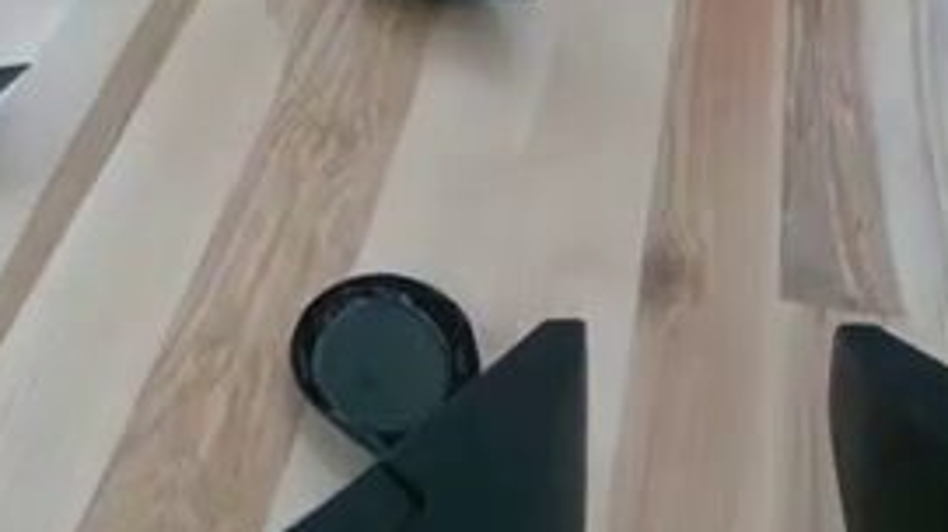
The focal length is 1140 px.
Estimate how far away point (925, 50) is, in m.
0.440
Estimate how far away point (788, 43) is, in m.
0.436
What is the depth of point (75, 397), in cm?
31.1
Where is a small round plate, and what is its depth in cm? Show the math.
Location: (386, 351)
Edge pixels: (320, 412), (442, 290)
Size in the image = √((442 − 320)² + (412 − 290)²) = 173 px
Physical size ≈ 4.9 cm
Depth = focal length × physical size / size in the image = 1140 × 4.9 / 173 = 32.3 cm
